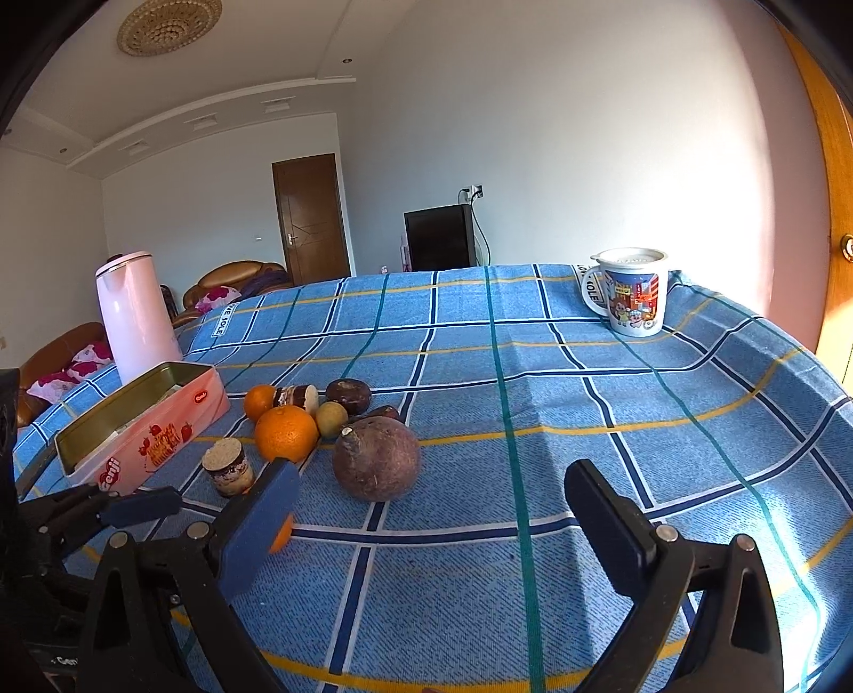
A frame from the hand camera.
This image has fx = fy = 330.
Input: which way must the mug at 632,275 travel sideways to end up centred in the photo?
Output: Left
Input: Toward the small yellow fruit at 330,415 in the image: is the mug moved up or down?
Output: Down
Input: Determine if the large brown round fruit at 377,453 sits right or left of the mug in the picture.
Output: Left
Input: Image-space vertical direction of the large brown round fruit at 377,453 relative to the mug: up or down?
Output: Down
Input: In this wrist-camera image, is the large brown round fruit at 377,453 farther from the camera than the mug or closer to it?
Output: Closer
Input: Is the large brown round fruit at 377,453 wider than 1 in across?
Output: Yep
